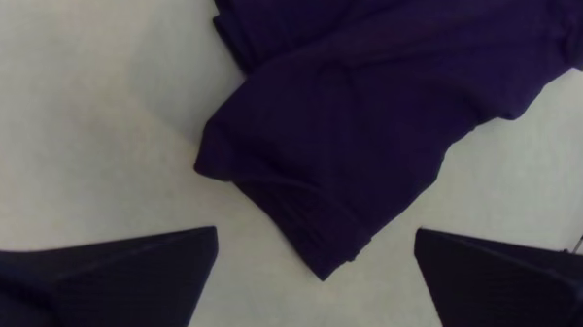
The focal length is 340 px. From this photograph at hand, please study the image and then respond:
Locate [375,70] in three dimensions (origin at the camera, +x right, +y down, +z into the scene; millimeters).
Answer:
(54, -61, 207)

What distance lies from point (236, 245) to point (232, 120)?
0.247 feet

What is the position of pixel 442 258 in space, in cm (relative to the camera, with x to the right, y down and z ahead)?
(4.3, 2.8, 8.6)

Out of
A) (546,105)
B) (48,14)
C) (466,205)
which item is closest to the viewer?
(48,14)

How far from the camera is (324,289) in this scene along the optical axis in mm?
224

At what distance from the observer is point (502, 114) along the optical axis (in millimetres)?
253

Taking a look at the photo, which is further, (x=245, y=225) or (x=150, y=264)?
(x=245, y=225)

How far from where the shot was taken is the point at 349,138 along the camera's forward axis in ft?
0.673

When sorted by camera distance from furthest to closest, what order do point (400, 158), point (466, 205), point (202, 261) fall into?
1. point (466, 205)
2. point (400, 158)
3. point (202, 261)

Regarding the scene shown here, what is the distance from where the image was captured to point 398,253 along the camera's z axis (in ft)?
0.807

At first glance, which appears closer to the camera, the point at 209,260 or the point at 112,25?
the point at 209,260

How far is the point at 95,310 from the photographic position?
0.165 feet

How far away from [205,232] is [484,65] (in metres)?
0.260

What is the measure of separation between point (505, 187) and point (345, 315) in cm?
21.2

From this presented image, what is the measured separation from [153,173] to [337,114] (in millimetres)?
114

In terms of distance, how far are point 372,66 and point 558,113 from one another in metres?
0.334

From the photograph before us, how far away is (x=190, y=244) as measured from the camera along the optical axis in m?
0.090

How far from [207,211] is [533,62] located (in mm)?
349

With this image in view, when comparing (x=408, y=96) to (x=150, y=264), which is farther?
(x=408, y=96)

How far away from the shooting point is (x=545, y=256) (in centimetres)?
5.4

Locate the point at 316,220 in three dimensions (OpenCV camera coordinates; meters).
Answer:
(0.015, 0.036, 0.207)

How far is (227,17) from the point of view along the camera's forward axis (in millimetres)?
174

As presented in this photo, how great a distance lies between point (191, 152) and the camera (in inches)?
7.26
